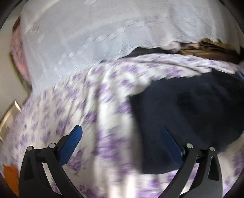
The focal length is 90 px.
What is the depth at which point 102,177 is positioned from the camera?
0.326 feet

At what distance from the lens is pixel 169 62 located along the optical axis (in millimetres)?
317

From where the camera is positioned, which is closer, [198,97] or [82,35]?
[198,97]

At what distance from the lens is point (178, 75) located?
0.856 ft

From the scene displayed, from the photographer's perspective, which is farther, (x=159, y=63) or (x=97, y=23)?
(x=97, y=23)

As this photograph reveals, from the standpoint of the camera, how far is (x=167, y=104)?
0.589ft

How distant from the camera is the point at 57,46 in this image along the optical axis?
17.31 inches

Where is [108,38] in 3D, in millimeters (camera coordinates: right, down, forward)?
(-71, -346, 443)

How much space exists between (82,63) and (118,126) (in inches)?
20.93

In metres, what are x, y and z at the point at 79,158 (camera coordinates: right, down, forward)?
(-0.073, 0.105, 0.132)

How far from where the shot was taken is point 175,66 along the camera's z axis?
29.4 cm

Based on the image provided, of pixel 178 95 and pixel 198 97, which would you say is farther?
pixel 178 95

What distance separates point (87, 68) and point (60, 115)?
11.81 inches

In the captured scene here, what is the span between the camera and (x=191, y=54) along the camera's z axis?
0.376 m

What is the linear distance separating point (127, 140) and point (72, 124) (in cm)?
14.3

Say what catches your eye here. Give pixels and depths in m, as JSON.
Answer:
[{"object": "bedspread", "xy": [99, 106], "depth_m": 0.216}, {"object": "navy garment", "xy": [190, 110], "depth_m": 0.149}]

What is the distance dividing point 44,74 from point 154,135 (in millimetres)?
781

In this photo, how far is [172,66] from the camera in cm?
29.7
